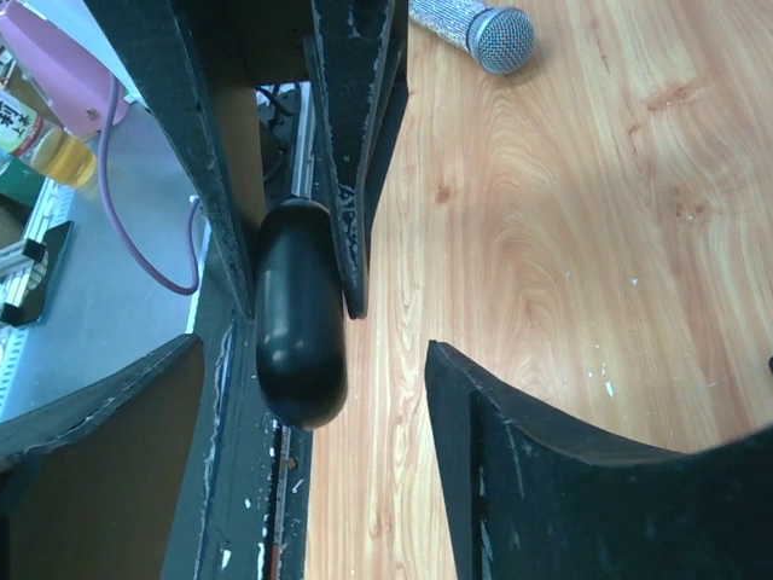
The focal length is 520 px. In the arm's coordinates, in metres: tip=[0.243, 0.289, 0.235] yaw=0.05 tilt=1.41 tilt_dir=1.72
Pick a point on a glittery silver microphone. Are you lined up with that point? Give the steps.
Glittery silver microphone: at (489, 30)
Spot straight below the gripper: (312, 349)
Offset right in the image ≈ 0.050 m
Offset up in the image ≈ 0.321 m
Image right, in the arm's axes = (cos(yaw), sin(yaw)) = (cos(0.05), sin(0.05)) = (0.999, 0.050)
Image up, in the arm's axes = (-sin(yaw), cos(yaw)) = (-0.050, 0.999)
Move = offset right · image right + offset up · image up = 0.050 · (0.999, 0.050) + 0.321 · (-0.050, 0.999) = (0.034, 0.323) m
New position = tip + move = (0.243, 0.289) + (0.034, 0.323) = (0.277, 0.612) m
Length of the move = √(0.034² + 0.323²) = 0.325 m
Lined up (within 0.02 m)? 0.325 ≥ 0.02, so no
